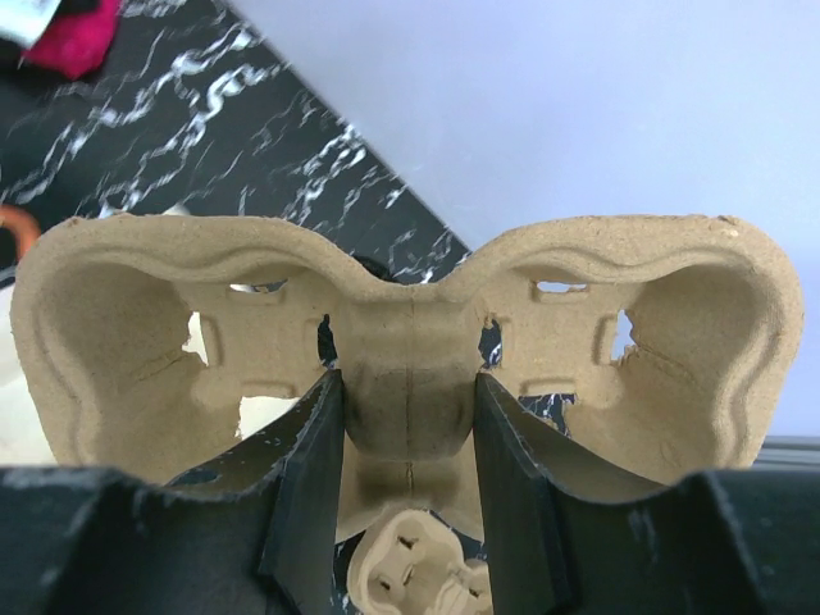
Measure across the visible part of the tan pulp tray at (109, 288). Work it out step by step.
Real size ~ 20.7 cm
Edge pixels: (27, 376), (783, 378)
Apparent size = sqrt((783 - 27)**2 + (378 - 376)**2) = 756 px
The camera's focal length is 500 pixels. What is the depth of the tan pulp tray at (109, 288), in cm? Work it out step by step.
Distance from the camera = focal length * real size / apparent size = 500 * 20.7 / 756 = 13.7 cm
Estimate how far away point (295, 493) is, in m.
0.072
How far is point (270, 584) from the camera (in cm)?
6.6
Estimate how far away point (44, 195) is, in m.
0.437
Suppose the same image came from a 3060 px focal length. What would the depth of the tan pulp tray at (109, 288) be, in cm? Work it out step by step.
Distance from the camera = focal length * real size / apparent size = 3060 * 20.7 / 756 = 83.8 cm
